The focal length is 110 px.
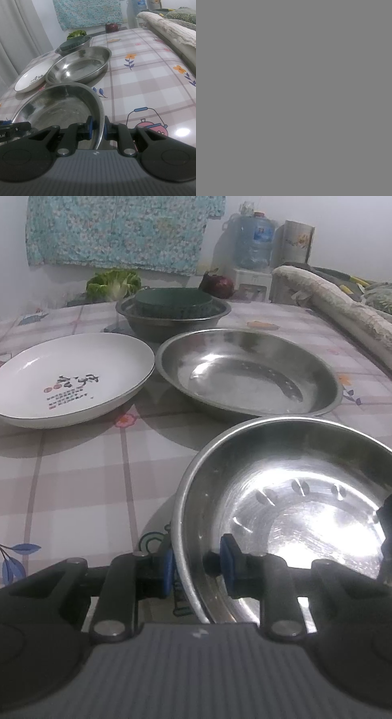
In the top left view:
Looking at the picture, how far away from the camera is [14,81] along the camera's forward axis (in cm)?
51.3

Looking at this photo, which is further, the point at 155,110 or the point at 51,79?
the point at 51,79

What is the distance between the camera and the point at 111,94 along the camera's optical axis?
0.722ft

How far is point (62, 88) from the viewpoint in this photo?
20.4cm

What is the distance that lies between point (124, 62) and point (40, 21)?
184.4 centimetres

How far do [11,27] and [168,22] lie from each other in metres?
1.891

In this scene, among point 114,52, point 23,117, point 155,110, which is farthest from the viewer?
point 114,52

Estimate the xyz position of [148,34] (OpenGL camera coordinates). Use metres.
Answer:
(0.230, 0.283, -0.415)

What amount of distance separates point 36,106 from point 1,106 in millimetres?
314

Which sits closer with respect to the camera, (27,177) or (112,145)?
(27,177)

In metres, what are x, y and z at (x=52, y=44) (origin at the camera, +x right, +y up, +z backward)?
(-0.795, 0.932, -1.687)

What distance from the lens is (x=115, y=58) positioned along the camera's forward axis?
0.321m

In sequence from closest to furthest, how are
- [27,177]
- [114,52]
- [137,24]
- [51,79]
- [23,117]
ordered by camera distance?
[27,177] → [23,117] → [51,79] → [114,52] → [137,24]

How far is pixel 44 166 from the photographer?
1.67 inches

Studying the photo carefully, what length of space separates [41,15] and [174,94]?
2.101 meters

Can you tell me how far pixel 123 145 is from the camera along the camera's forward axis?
6.5 centimetres

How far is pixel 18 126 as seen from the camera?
14.6cm

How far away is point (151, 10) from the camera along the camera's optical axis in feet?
1.968

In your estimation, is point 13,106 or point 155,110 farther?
point 13,106

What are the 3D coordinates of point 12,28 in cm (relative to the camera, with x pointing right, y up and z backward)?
(-128.9, 102.4, -106.4)

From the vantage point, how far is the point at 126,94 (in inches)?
8.23

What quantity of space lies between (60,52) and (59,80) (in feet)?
0.593

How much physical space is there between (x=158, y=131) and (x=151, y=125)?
0.047 feet
